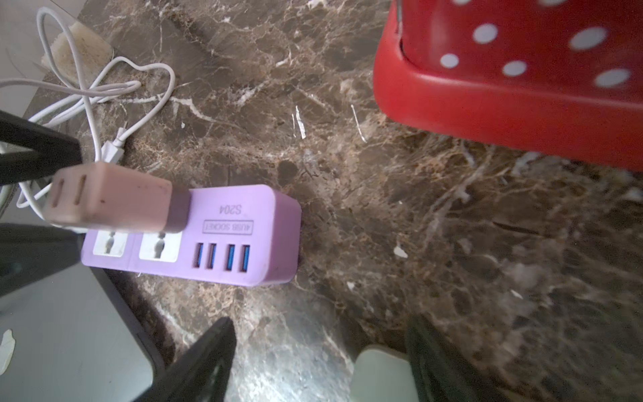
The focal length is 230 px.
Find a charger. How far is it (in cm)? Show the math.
Position in the image: (111, 201)
Endpoints: (113, 230), (119, 166)
Apparent size = √((119 - 113)² + (230 - 166)²) = 64 px
Real size ≈ 2.8 cm
Distance = focal length × real size / apparent size = 230 × 2.8 / 64 = 10.1 cm
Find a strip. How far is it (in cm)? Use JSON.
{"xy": [195, 237], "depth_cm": 12.8}
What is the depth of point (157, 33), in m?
0.258
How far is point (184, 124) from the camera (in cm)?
20.4
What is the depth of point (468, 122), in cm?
9.7
